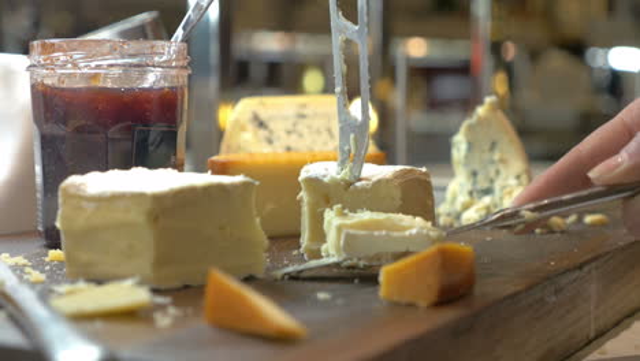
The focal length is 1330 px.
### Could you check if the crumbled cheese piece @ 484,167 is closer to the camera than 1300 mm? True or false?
true

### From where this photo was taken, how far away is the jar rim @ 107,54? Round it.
Approximately 67 cm.

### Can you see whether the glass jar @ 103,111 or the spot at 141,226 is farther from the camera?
It's the glass jar @ 103,111.

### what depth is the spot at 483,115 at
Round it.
The depth is 85 cm.

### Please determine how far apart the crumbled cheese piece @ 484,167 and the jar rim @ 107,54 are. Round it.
My estimate is 29 cm.

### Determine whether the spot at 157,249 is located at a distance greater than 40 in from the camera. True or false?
false

